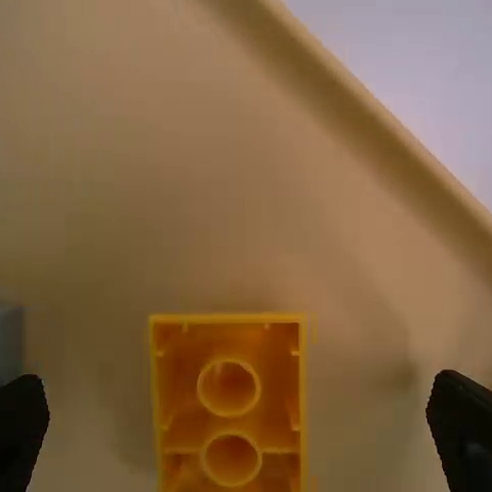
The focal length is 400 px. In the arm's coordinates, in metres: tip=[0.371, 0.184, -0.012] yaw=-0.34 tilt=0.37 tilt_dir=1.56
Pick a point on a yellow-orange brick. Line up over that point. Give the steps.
Yellow-orange brick: pixel (229, 401)
Where the gripper would land: (239, 395)
Gap right in the image: about -0.002 m
Gap up in the image: about 0.002 m
Image right, in the arm's axes = (cos(yaw), sin(yaw)) = (cos(-0.34), sin(-0.34)) = (0.943, -0.333)
Image up, in the arm's axes = (-sin(yaw), cos(yaw)) = (0.333, 0.943)
Move = gap right * image right + gap up * image up = -0.002 * (0.943, -0.333) + 0.002 * (0.333, 0.943) = (-0.001, 0.003) m
Target = tip + move = (0.371, 0.184) + (-0.001, 0.003) = (0.370, 0.187) m
Distance to move = sqrt((-0.001)^2 + 0.003^2) = 0.003 m
Lined up before moving (within 0.02 m)? 0.003 < 0.02, so yes
